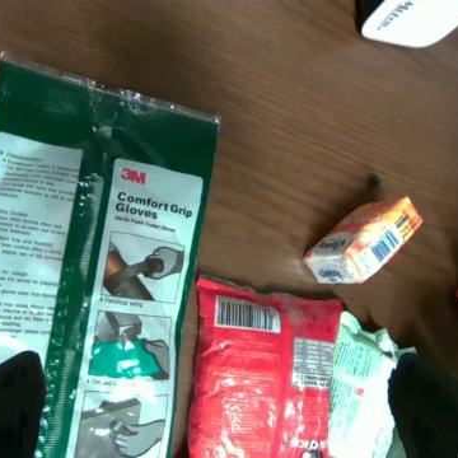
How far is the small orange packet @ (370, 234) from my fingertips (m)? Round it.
Around 0.22 m.
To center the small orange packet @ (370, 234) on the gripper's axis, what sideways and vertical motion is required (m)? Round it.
Right 0.11 m, down 0.05 m.
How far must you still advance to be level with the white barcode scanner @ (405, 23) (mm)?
Around 305 mm.
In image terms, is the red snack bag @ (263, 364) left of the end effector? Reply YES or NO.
NO.
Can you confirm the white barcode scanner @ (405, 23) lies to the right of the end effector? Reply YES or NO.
YES.
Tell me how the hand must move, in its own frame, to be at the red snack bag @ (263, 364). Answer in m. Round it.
Right 0.03 m, down 0.12 m, forward 0.13 m.
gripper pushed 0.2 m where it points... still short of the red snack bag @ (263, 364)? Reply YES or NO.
NO.
